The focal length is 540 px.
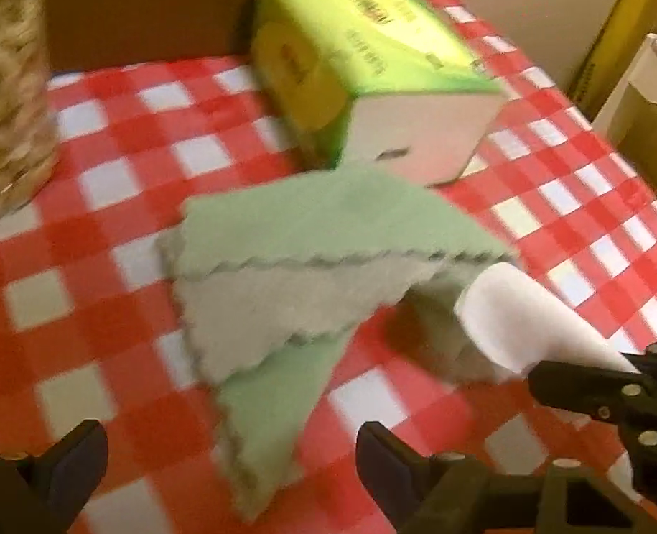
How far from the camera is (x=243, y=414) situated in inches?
7.84

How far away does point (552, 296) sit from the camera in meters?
0.200

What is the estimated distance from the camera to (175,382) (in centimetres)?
21.3

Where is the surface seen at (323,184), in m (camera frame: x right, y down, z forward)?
(-0.002, -0.039, 0.252)

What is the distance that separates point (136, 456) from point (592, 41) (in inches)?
68.61

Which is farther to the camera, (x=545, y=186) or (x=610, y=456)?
(x=545, y=186)

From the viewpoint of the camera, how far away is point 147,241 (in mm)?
252

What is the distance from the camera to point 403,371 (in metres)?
0.244

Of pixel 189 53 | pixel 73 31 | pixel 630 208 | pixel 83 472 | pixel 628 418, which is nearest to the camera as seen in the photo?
pixel 83 472

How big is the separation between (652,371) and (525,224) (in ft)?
0.564

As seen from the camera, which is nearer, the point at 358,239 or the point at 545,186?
the point at 358,239

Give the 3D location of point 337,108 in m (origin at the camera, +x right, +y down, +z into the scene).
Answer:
(0.006, -0.076, 0.253)

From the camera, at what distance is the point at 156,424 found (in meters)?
0.200

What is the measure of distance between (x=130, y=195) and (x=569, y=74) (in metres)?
1.651

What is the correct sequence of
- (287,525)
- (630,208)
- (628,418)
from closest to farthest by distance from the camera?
(628,418), (287,525), (630,208)

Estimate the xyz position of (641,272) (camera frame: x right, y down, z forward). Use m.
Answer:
(0.228, 0.000, 0.339)

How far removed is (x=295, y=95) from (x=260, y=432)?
187 millimetres

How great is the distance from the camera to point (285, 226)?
0.776ft

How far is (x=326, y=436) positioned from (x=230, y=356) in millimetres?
53

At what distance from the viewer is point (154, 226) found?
0.847ft

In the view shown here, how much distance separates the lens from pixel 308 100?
0.914 ft

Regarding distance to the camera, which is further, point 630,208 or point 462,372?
point 630,208

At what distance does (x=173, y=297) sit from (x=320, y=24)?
0.157m
